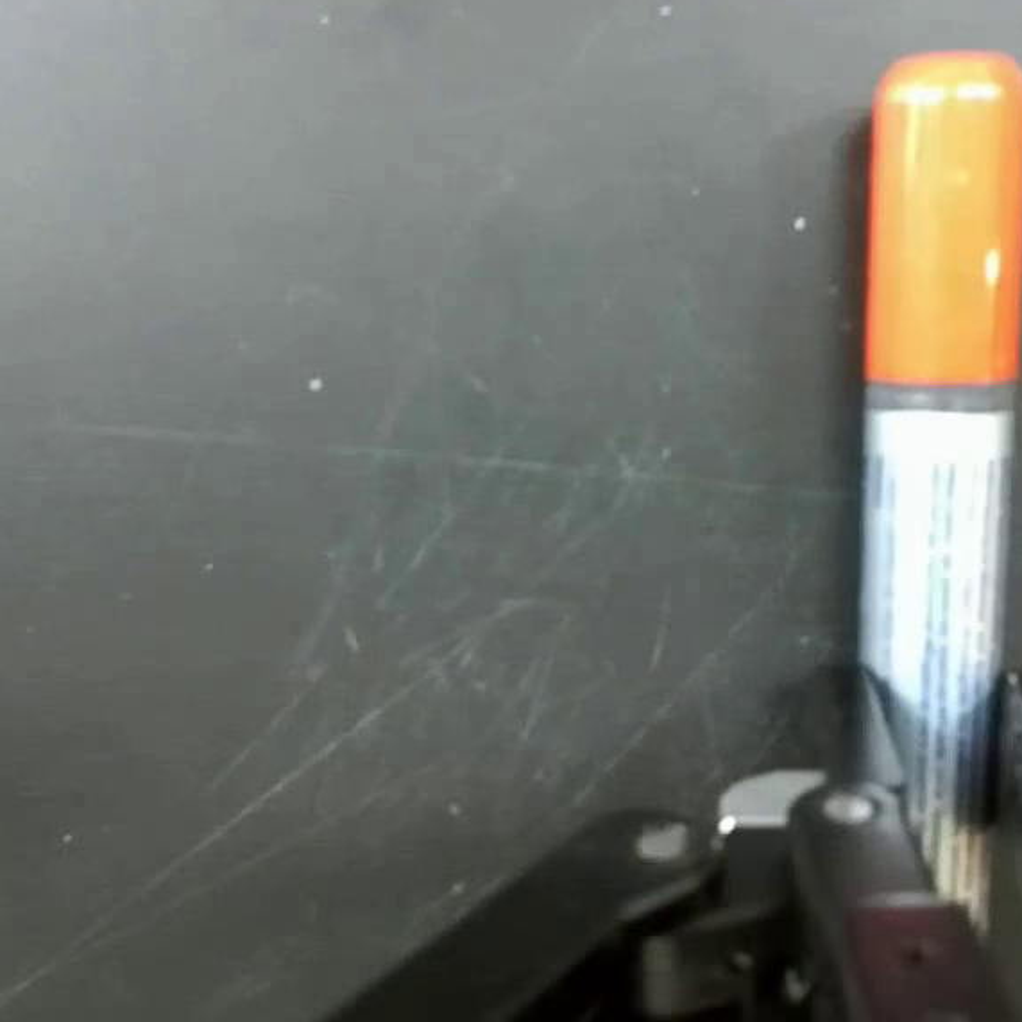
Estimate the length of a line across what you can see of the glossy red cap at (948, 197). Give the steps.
Physical size ≈ 3.7 cm
Edges: (941, 383), (954, 52)
Size in pixels = sqrt((954 - 941)^2 + (383 - 52)^2) = 331 px
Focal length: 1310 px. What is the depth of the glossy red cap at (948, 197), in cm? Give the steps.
Depth = focal length * physical size / size in pixels = 1310 * 3.7 / 331 = 14.6 cm
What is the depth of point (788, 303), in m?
0.170
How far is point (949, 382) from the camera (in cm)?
15.5
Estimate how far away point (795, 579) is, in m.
0.179
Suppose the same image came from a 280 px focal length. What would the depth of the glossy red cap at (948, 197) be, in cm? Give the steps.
Depth = focal length * physical size / size in pixels = 280 * 3.7 / 331 = 3.1 cm
